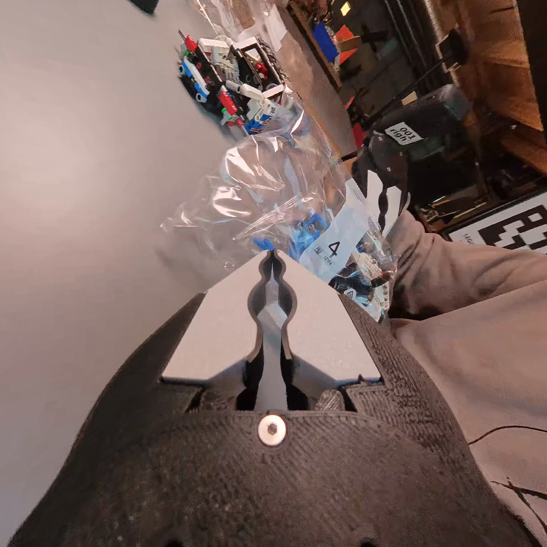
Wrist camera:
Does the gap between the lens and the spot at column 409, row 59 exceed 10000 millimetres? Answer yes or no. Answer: no
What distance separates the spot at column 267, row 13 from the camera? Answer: about 37.2 centimetres
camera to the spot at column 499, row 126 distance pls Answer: about 493.2 centimetres
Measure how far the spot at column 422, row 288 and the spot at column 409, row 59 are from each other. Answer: about 671.1 centimetres
